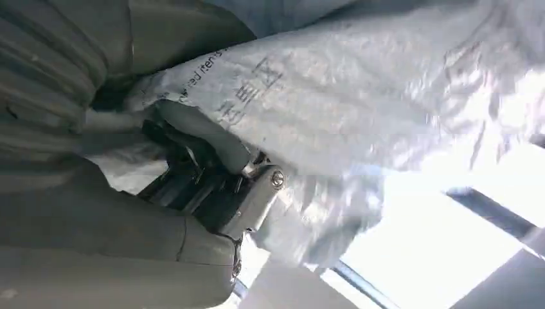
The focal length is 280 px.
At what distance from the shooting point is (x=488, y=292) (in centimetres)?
138.0

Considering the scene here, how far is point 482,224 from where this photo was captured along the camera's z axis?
5.069ft

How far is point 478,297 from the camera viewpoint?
1401 millimetres
